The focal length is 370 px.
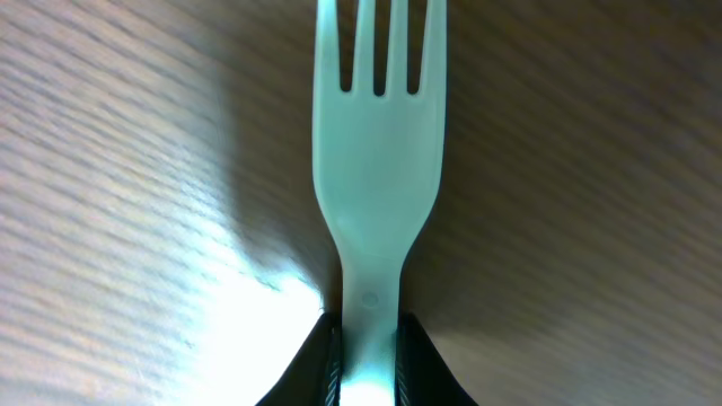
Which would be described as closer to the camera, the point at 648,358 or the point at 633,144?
the point at 633,144

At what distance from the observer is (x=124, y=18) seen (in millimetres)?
68

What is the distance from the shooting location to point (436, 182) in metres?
0.077

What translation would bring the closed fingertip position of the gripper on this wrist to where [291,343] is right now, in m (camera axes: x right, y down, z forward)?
(-0.019, 0.005, 0.006)

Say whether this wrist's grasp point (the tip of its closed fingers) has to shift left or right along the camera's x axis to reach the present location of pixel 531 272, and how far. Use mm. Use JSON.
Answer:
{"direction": "right", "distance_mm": 43}

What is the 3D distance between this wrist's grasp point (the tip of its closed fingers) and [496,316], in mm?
37

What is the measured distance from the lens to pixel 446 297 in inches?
3.72

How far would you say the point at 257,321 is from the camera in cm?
9.8

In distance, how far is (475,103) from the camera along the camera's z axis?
74 mm

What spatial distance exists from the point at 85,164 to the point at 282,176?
44 mm

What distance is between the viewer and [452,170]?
0.080 m

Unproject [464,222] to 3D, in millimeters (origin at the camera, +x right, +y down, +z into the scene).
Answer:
(23, 4, 85)

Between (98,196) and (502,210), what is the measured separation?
0.304 feet

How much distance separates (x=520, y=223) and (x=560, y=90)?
3.0 centimetres

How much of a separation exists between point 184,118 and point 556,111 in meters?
0.077

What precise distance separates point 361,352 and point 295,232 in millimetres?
34

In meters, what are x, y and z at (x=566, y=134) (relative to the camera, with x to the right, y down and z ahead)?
(0.043, -0.015, 0.077)

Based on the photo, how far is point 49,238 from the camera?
88mm

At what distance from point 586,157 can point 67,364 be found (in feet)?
0.489

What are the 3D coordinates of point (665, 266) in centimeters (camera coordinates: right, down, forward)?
(7.6, 1.6, 9.1)

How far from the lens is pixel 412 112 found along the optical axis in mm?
71

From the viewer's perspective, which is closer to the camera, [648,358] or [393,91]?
[393,91]

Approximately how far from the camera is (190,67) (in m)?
0.071

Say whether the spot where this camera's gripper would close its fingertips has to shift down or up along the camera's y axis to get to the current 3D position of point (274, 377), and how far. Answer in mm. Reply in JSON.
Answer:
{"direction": "down", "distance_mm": 17}
